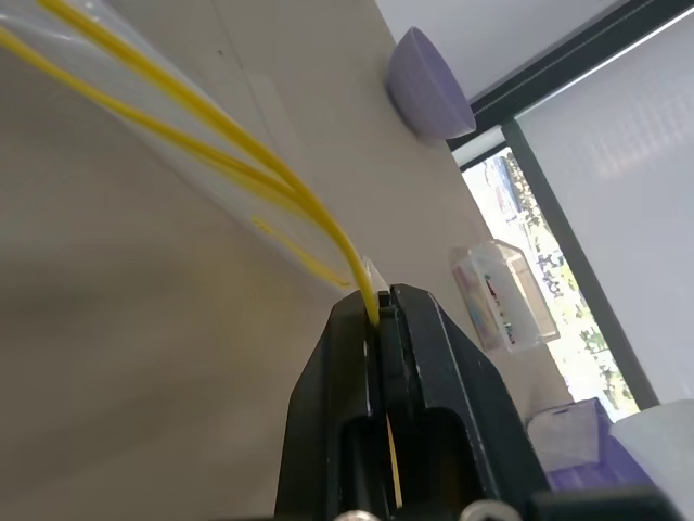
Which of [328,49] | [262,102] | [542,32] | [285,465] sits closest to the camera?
[285,465]

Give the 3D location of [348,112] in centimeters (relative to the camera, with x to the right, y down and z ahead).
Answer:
(0.3, -12.3, 35.7)

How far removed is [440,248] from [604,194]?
662 mm

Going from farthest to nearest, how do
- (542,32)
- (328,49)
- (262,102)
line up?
(542,32), (328,49), (262,102)

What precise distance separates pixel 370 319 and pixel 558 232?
98.2 centimetres

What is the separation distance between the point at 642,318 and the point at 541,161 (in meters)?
0.39

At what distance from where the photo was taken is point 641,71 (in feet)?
2.71

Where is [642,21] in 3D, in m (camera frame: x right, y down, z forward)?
(0.545, -0.437, 0.784)

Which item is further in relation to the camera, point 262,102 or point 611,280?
point 611,280

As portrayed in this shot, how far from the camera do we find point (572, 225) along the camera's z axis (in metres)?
0.93

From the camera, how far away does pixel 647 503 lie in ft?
0.15

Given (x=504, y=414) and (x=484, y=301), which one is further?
(x=484, y=301)

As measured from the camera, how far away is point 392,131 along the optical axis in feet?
1.40

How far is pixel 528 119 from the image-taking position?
0.92 m

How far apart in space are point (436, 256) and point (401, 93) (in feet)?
0.58

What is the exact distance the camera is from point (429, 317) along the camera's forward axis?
0.251 feet

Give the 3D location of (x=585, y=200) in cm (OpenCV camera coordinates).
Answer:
(51.0, -12.6, 90.7)

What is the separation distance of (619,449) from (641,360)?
28.57 inches

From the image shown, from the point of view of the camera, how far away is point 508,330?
0.39 meters

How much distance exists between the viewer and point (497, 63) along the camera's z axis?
33.69 inches

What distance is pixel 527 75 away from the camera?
863 mm

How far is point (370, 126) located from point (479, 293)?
0.18 metres
